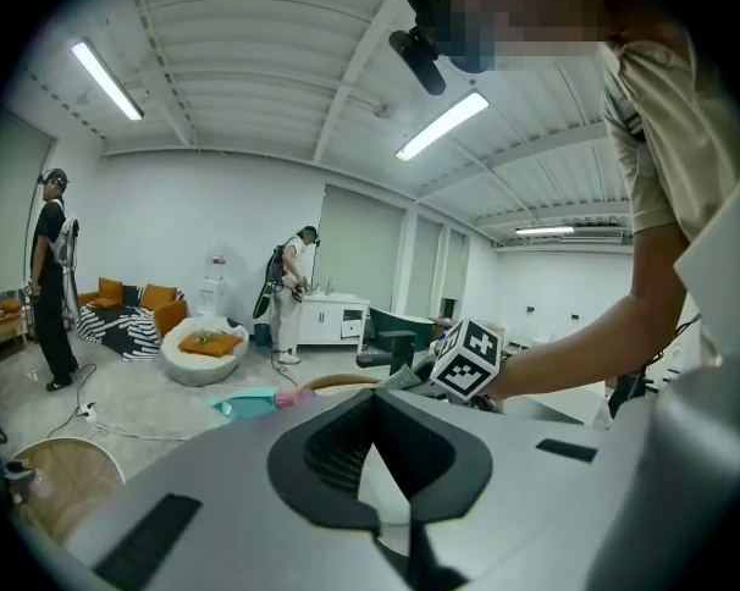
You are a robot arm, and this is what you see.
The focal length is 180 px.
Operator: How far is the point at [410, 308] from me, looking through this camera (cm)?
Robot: Approximately 362.8 centimetres.
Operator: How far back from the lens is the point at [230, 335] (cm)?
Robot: It's roughly 165.2 centimetres from the lens.
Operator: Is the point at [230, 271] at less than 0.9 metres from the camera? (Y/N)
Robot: N
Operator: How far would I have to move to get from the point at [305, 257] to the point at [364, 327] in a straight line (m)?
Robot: roughly 1.413 metres
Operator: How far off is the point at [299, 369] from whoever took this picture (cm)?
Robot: About 189.6 centimetres.
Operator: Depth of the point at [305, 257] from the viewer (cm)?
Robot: The depth is 261.8 centimetres.
